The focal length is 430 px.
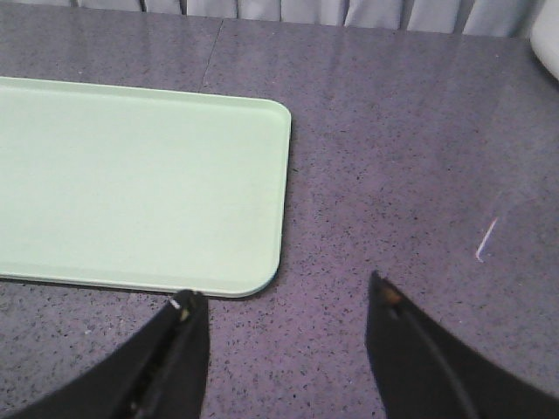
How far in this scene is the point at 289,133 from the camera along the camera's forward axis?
1.507ft

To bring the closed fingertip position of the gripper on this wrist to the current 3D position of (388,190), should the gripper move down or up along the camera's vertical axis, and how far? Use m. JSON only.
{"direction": "up", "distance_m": 0.040}

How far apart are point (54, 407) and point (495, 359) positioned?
31.7 cm

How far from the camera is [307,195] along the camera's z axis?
1.345 feet

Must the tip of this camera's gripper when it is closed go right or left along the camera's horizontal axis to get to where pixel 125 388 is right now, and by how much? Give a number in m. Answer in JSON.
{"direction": "left", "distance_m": 0.027}

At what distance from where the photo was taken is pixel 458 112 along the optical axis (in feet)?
1.715

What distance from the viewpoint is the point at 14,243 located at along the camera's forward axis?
349mm

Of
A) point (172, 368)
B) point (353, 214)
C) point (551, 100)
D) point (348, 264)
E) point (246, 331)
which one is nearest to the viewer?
point (172, 368)

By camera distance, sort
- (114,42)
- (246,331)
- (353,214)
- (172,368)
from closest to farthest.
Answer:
(172,368) → (246,331) → (353,214) → (114,42)

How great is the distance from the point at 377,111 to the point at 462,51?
0.220 m

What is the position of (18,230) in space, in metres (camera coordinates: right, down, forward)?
(-0.212, 0.026, 0.357)

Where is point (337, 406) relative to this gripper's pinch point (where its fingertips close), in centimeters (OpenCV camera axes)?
(3.6, 10.1, 16.2)

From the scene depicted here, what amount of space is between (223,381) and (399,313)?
224 mm

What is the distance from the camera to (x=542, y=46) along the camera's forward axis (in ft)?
1.901

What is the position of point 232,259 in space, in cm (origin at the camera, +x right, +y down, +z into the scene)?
(-3.6, 4.9, 35.0)

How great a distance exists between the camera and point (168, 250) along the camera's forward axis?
354mm

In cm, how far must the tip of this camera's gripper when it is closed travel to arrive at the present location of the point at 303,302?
21.9

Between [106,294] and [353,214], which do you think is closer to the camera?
[106,294]

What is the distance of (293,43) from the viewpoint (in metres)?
0.627

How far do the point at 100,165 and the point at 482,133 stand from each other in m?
0.414

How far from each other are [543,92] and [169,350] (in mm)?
627

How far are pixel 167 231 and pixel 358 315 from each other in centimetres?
17.1

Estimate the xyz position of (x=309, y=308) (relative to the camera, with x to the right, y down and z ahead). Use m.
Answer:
(0.025, 0.083, 0.326)

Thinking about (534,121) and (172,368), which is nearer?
(172,368)

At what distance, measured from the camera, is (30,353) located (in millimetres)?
292

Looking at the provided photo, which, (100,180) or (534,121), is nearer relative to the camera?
(100,180)

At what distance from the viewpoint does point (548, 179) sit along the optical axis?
1.455ft
